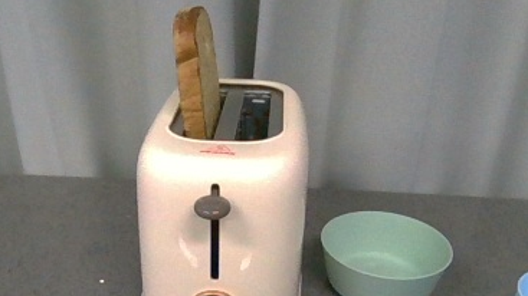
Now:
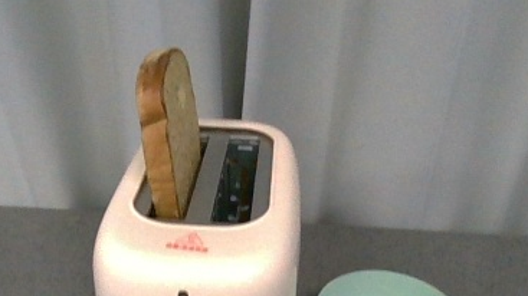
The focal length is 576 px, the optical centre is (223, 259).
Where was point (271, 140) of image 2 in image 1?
[281, 92]
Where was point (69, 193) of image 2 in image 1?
[95, 163]
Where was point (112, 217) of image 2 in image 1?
[152, 137]
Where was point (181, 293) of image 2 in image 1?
[214, 186]
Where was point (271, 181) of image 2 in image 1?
[283, 116]
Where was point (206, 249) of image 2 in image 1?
[233, 153]
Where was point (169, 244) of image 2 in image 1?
[201, 150]
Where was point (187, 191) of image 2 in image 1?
[212, 126]
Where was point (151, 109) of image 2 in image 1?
[186, 48]
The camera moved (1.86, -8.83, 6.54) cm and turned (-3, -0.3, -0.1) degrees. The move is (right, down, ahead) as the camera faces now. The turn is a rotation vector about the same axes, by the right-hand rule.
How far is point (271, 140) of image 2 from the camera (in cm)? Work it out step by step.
Same point in image 1: (281, 92)
Lens distortion: small
With the camera's turn undone = (281, 92) rotated by (3, 0.3, 0.1) degrees = (285, 59)
Disparity in y = 59 - 140 = -81 px
Pixels from centre = 59 - 259 = -200 px
Depth = (focal length * move down - pixels from centre * move ahead) / disparity = (576 * (-8.83) - (-200) * 6.54) / (-81) = (-5086.08 - (-1308)) / (-81) = -3778.08 / (-81) = 46.6 cm
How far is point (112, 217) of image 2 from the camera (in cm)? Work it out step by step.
Same point in image 1: (152, 137)
Lens distortion: small
With the camera's turn undone = (152, 137) rotated by (3, 0.3, 0.1) degrees = (154, 105)
Disparity in y = 105 - 217 = -112 px
Pixels from centre = 105 - 259 = -154 px
Depth = (focal length * move down - pixels from centre * move ahead) / disparity = (576 * (-8.83) - (-154) * 6.54) / (-112) = (-5086.08 - (-1007.16)) / (-112) = -4078.92 / (-112) = 36.4 cm
